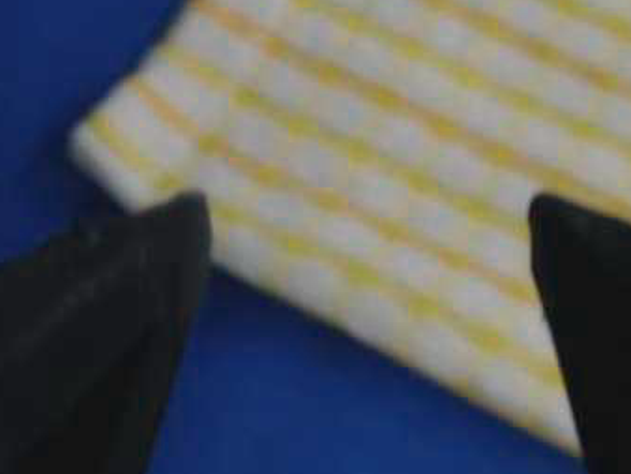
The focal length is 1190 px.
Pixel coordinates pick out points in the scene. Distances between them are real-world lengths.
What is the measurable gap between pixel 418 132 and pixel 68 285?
0.467 feet

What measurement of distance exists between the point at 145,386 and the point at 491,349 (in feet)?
0.356

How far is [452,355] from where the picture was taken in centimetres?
23.5

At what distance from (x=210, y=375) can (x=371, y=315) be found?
0.034 metres

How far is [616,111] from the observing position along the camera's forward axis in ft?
0.832

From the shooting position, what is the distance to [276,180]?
0.247 meters

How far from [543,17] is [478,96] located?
0.082 feet

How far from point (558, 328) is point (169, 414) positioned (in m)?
0.108

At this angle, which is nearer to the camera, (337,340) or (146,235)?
(146,235)

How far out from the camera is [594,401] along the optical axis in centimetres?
13.8

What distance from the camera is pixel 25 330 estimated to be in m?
0.107

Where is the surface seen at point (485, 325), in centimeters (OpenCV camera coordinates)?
(3.4, 1.7, 23.7)

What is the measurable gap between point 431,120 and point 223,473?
0.277 feet

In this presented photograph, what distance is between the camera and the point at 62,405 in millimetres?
113

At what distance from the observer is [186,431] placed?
0.773ft

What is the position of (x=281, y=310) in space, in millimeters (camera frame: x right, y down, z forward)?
(-7, 15, 243)

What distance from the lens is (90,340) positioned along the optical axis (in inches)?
4.67

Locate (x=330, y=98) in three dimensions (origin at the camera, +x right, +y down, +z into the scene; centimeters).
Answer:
(0.3, -3.0, 25.4)

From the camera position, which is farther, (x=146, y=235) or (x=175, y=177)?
(x=175, y=177)

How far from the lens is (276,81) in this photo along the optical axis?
10.07 inches

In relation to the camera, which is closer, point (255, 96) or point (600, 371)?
point (600, 371)
